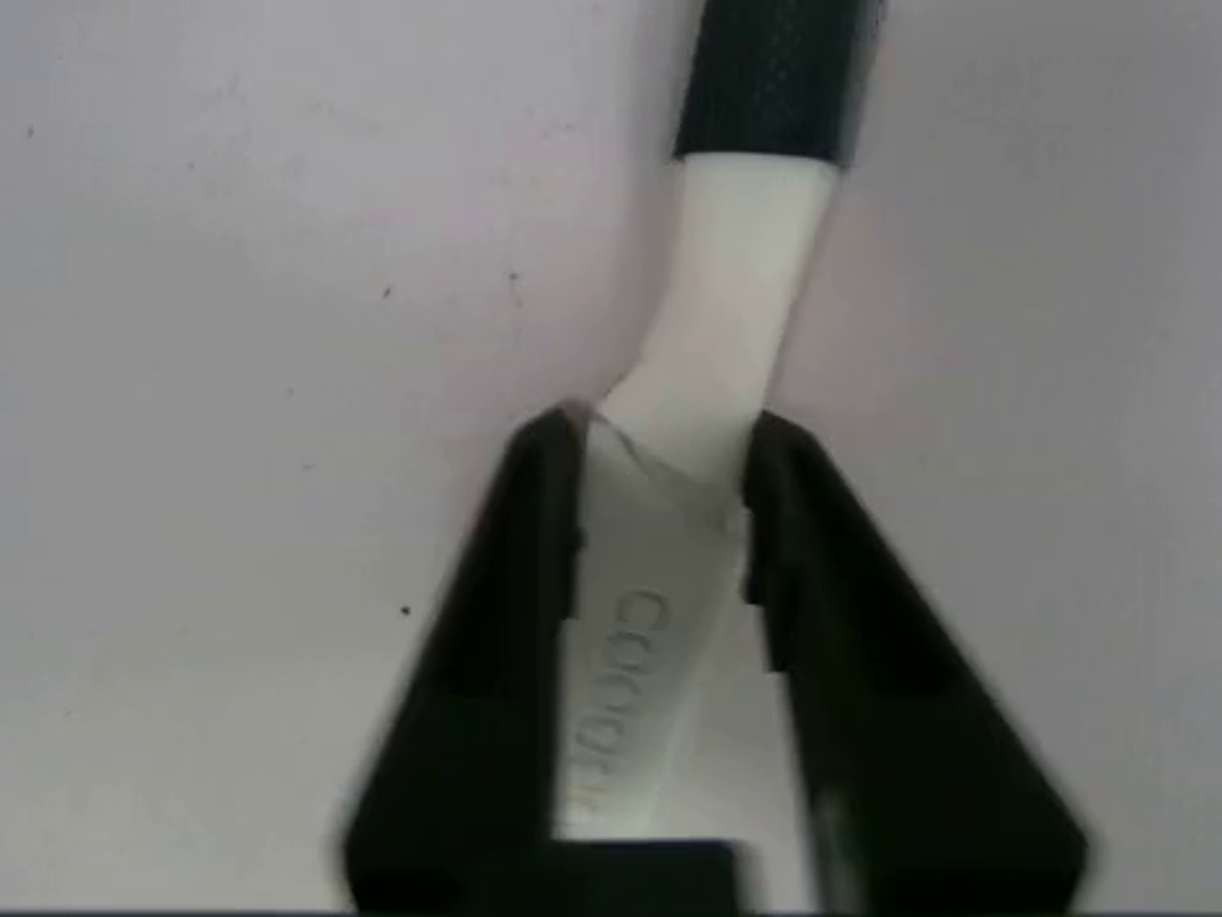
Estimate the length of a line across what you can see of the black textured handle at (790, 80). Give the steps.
Actual size: about 2.6 cm
Endpoints: (689, 74), (862, 85)
Apparent size = sqrt((862 - 689)^2 + (85 - 74)^2) = 173 px
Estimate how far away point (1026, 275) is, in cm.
12.9
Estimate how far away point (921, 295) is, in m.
0.130
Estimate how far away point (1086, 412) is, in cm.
13.5
